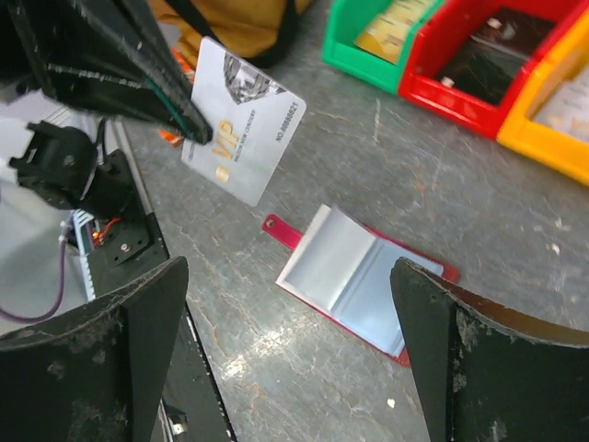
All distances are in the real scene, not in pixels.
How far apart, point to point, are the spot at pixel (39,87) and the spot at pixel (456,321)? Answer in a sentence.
The actual distance between the spot at pixel (39,87) and the spot at pixel (456,321) is close to 0.215 m.
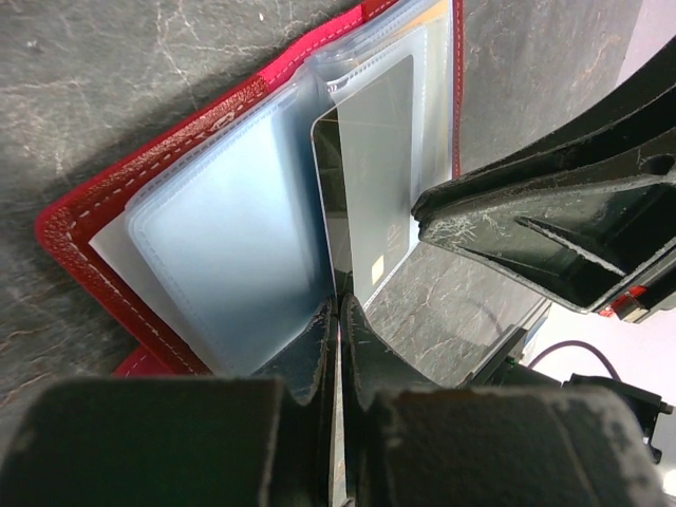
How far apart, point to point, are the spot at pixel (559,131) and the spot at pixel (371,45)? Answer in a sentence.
The actual distance between the spot at pixel (559,131) and the spot at pixel (371,45) is close to 0.093 m.
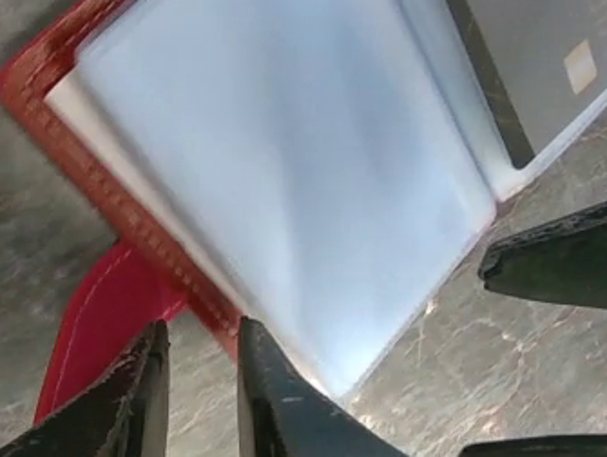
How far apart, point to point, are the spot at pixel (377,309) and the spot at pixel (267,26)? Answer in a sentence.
The actual distance between the spot at pixel (377,309) and the spot at pixel (267,26) is close to 0.070 m.
